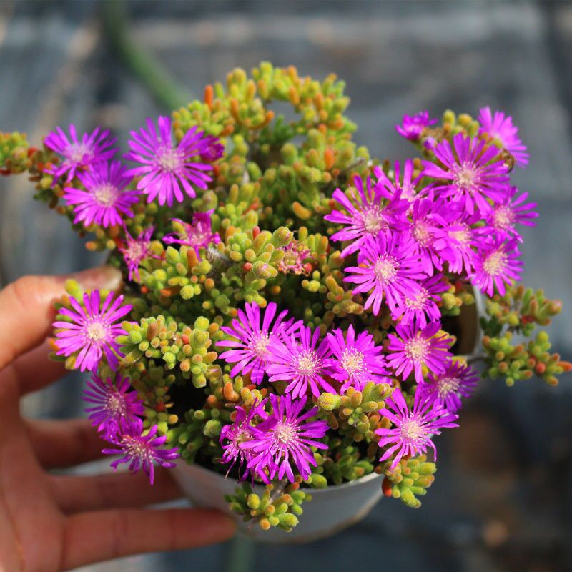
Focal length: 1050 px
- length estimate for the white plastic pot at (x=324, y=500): 10.6 centimetres.
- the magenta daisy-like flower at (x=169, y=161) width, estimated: 3.1 centimetres.
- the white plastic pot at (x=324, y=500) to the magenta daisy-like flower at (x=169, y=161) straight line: 12.3 centimetres.
